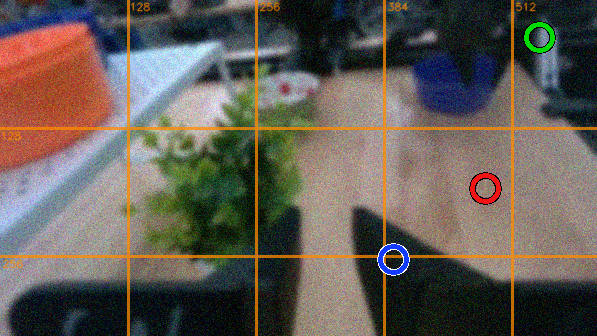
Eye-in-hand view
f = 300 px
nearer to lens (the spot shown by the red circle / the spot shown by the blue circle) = the spot shown by the blue circle
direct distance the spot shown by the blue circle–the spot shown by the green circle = 0.590 meters
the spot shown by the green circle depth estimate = 0.476 meters
